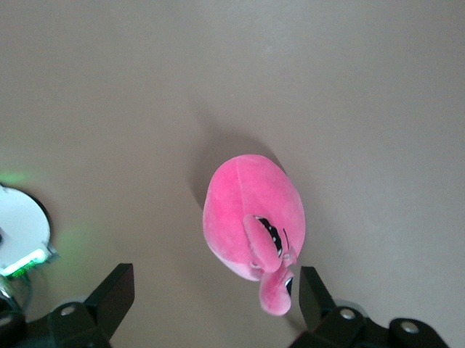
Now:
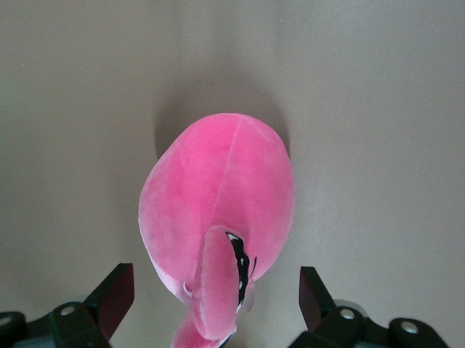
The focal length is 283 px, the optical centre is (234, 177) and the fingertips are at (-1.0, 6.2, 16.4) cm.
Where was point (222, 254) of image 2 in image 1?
[254, 225]
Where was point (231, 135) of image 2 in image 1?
[235, 170]
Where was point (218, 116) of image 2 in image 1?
[225, 163]
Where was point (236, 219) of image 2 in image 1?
[259, 210]
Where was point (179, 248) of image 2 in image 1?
[237, 242]
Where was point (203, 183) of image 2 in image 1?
[232, 202]
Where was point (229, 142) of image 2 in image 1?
[236, 174]
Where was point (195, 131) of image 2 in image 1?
[215, 178]
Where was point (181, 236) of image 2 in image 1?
[235, 236]
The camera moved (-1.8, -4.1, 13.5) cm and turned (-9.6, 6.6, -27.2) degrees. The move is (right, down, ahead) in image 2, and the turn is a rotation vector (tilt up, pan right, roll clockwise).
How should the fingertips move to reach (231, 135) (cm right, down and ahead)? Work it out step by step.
Match in image 1: (235, 170)
Lens distortion: small
Without the rotation = (235, 170) rotated by (9.6, -6.6, 27.2) degrees = (218, 117)
Parallax in y = 117 - 135 = -18 px
Pixels from centre = 117 - 177 = -60 px
Depth = (focal length × move down - pixels from centre × move ahead) / parallax = (283 × (-4.1) - (-60) × 13.5) / (-18) = (-1160.3 - (-810)) / (-18) = -350.3 / (-18) = 19.5 cm
Right of the camera = (x - centre x) × depth / focal length = (231 - 234) × 19.5 / 283 = -0.2 cm
Down from the camera = (y - centre y) × depth / focal length = (135 - 177) × 19.5 / 283 = -2.9 cm
Offset = (right, down, depth) - fingertips = (-0.2, -2.9, 19.5) - (-1.0, 6.2, 16.4) = (0.8, -9.1, 3.1) cm
Between the fingers? no
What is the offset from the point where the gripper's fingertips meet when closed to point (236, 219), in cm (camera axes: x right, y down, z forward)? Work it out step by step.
Match in image 1: (259, 210)
Lens distortion: small
Without the rotation = (259, 210) rotated by (9.6, -6.6, 27.2) degrees = (221, 164)
Parallax in y = 164 - 219 = -55 px
Pixels from centre = 164 - 177 = -13 px
Depth = (focal length × move down - pixels from centre × move ahead) / parallax = (283 × (-4.1) - (-13) × 13.5) / (-55) = (-1160.3 - (-175.5)) / (-55) = -984.8 / (-55) = 17.9 cm
Right of the camera = (x - centre x) × depth / focal length = (236 - 234) × 17.9 / 283 = 0.1 cm
Down from the camera = (y - centre y) × depth / focal length = (219 - 177) × 17.9 / 283 = 2.7 cm
Offset = (right, down, depth) - fingertips = (0.1, 2.7, 17.9) - (-1.0, 6.2, 16.4) = (1.1, -3.5, 1.5) cm
Between the fingers? no
